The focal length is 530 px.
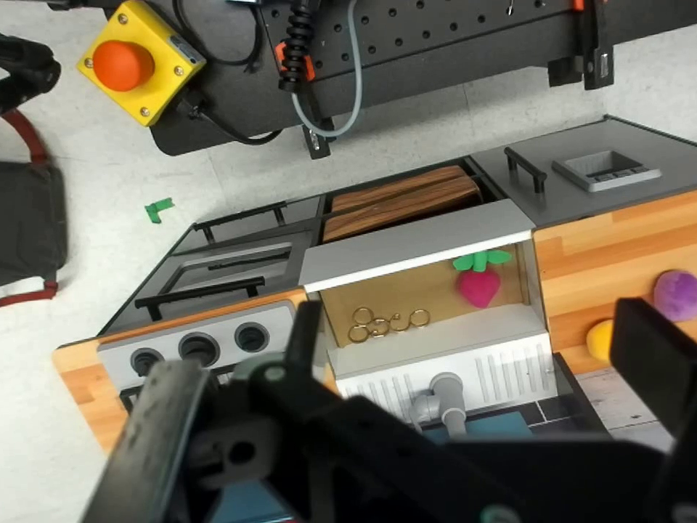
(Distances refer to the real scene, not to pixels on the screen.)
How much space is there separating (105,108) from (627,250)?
112.8cm

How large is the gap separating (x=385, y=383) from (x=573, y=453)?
0.744m

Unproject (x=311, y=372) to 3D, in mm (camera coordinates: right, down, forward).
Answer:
(-8, 25, 121)

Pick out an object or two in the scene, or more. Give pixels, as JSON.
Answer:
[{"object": "yellow ball", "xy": [598, 341]}]

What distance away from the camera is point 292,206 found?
4.224 feet

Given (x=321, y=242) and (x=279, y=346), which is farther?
(x=321, y=242)

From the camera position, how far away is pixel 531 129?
1.226m

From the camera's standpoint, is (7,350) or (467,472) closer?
(467,472)

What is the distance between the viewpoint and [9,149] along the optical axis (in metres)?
1.275

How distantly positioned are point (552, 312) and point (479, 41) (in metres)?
0.386

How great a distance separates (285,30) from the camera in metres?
0.620

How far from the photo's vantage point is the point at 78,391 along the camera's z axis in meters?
0.834

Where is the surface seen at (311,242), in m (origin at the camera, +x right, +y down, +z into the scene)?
(-0.068, -0.036, 0.996)

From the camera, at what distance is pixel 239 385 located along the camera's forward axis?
0.117 m

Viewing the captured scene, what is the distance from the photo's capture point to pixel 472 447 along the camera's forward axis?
9.5cm

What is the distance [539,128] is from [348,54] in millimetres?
746

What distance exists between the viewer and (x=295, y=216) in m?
1.210
